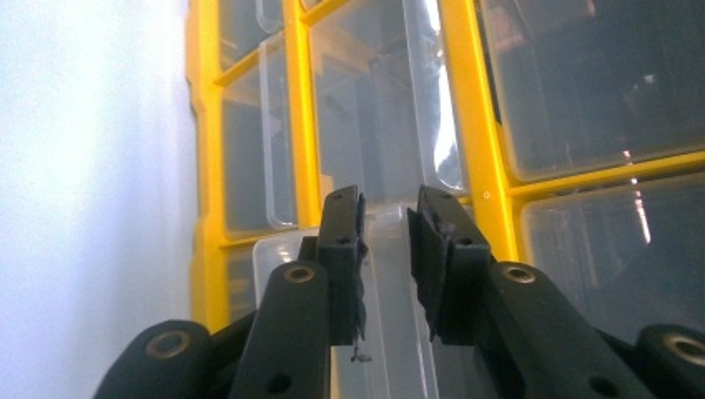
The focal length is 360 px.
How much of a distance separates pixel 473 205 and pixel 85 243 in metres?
0.21

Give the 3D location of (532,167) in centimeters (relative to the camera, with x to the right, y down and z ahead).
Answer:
(6.5, -1.1, 12.9)

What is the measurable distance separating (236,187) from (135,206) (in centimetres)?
6.5

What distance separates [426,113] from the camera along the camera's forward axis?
14.3 centimetres

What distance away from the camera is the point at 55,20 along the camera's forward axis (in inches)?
8.59

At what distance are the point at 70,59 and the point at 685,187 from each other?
0.31m

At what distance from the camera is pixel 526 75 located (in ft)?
0.44

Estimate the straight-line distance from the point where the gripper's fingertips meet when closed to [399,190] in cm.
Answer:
5.1

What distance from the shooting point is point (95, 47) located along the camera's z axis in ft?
0.76

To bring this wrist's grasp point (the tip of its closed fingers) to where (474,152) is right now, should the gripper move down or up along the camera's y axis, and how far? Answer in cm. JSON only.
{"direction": "up", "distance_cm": 2.4}

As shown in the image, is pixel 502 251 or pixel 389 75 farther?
pixel 389 75

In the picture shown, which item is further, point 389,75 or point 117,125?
point 117,125

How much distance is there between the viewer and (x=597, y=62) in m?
0.12

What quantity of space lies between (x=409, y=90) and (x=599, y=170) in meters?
0.08

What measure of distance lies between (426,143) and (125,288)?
20.1cm

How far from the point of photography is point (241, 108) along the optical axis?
249 mm

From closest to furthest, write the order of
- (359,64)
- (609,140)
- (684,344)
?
(684,344), (609,140), (359,64)

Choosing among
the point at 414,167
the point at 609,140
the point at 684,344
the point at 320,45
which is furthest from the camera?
the point at 320,45

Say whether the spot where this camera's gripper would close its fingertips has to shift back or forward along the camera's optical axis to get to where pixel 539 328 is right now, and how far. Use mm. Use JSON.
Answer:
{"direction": "back", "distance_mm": 55}

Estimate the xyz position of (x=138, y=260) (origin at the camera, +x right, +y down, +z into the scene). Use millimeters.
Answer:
(-136, 39, 230)

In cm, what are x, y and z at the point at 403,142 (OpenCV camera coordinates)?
(2.3, -2.5, 16.1)

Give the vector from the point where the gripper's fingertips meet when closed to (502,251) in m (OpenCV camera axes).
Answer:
(0.044, 0.012, 0.014)

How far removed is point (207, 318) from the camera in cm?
23.3

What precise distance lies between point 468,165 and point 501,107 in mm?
26

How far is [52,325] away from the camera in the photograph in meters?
0.19

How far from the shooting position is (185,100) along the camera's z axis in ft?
0.90

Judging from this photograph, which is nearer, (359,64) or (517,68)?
(517,68)
